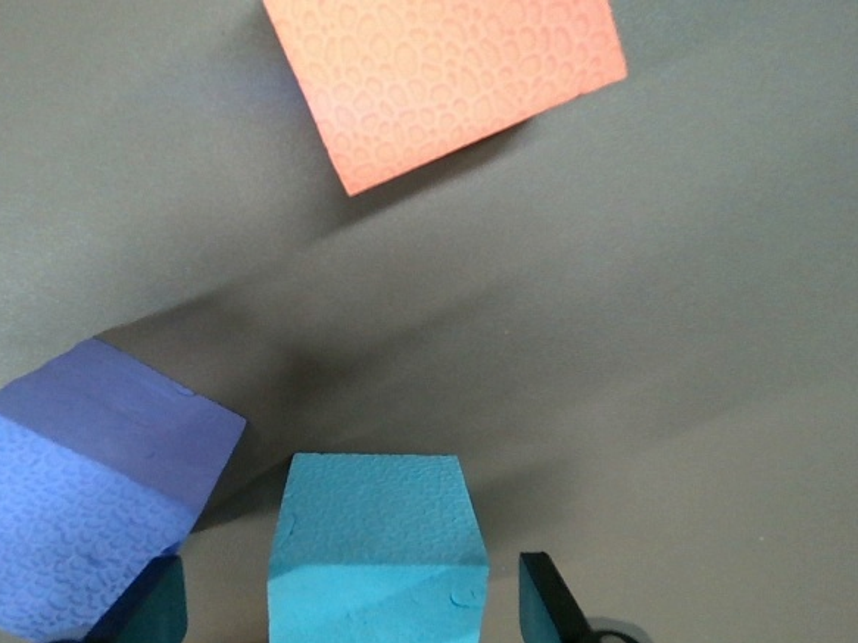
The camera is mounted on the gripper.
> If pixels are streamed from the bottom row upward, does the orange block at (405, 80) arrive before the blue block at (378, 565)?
No
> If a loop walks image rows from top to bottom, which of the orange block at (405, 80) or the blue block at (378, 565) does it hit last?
The blue block
